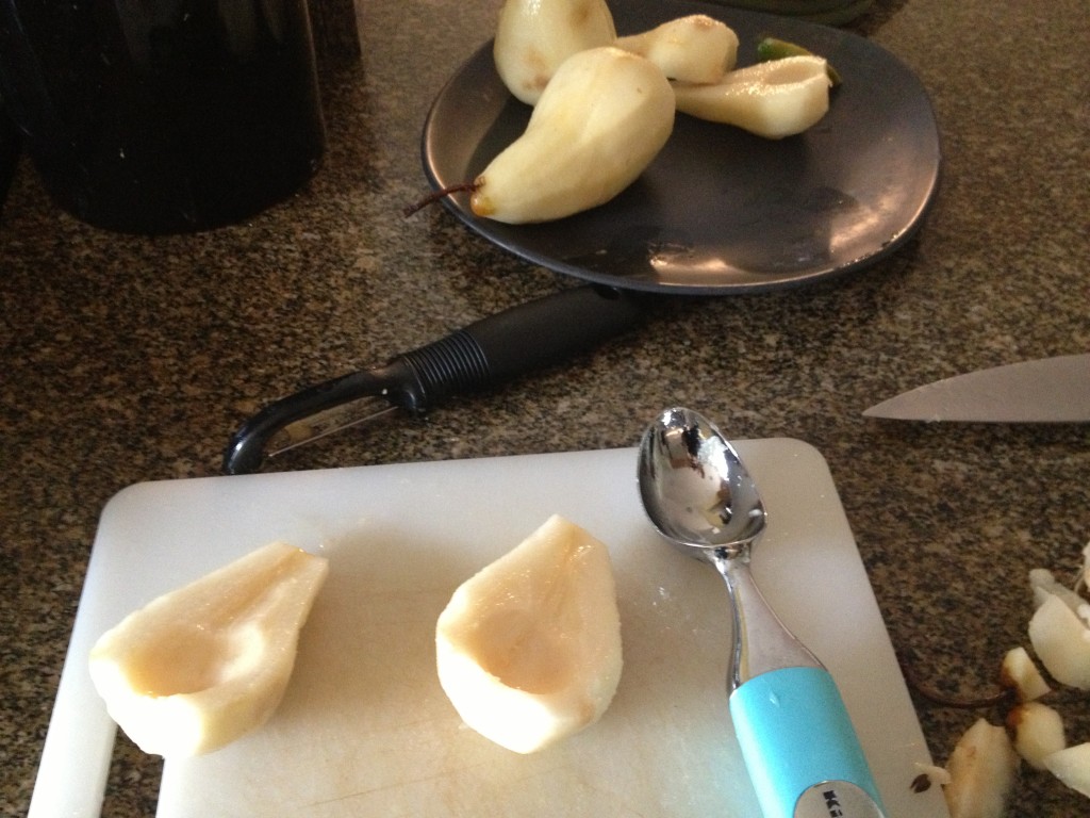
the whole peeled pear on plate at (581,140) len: 9.2 centimeters
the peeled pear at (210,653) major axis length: 8.0 centimeters
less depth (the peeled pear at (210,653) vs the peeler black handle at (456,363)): the peeled pear
